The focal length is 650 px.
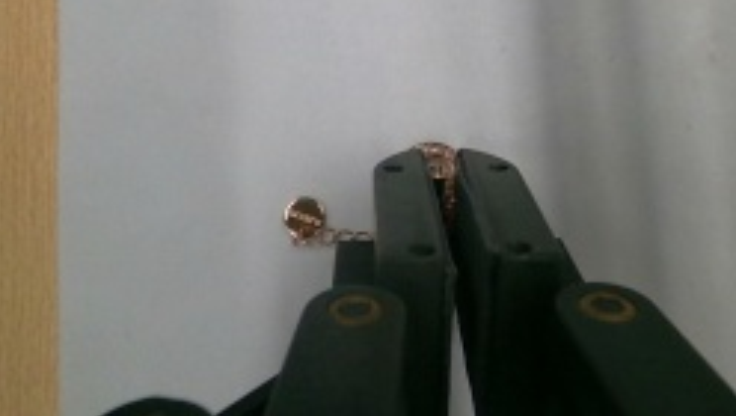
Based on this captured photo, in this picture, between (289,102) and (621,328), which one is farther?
(289,102)

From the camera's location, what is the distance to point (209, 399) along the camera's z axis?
114 mm

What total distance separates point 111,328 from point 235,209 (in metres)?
0.030

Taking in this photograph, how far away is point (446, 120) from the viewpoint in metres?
0.113

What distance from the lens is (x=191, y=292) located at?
0.115 metres

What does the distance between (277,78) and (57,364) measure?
0.064 m

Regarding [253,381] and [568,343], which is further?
[253,381]

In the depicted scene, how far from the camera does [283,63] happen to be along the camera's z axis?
0.115 meters

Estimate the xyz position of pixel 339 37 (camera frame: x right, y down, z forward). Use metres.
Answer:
(-0.005, -0.031, 0.114)

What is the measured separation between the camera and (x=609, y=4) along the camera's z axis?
0.112 m

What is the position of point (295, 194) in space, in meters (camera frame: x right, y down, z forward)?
(-0.013, -0.003, 0.114)

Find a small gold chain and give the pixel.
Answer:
[437,158]

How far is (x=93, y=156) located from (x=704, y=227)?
10.8 cm

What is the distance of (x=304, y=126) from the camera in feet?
0.375

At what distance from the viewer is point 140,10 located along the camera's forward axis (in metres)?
0.117

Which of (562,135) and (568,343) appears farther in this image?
(562,135)

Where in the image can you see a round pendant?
[304, 212]

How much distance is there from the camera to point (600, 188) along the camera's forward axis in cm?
11.1
